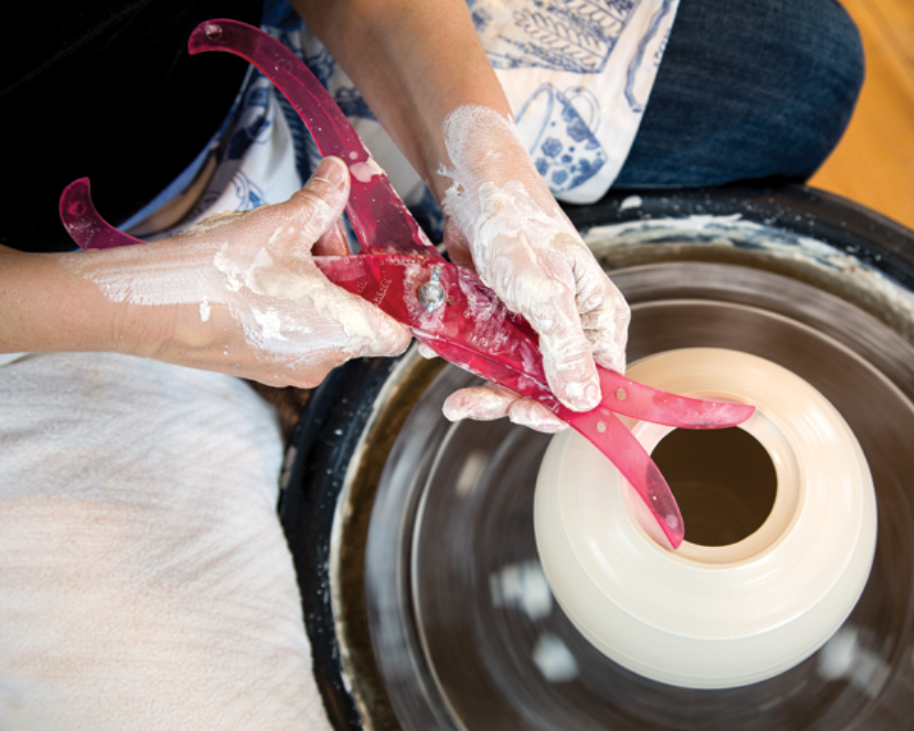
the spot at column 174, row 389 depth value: 455 mm.
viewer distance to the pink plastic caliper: 345 mm.
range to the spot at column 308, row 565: 445 mm.
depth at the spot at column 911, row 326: 427 mm.
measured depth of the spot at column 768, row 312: 442 mm.
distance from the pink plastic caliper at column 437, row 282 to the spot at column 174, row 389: 191 mm.
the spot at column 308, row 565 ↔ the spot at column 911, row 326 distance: 342 mm.
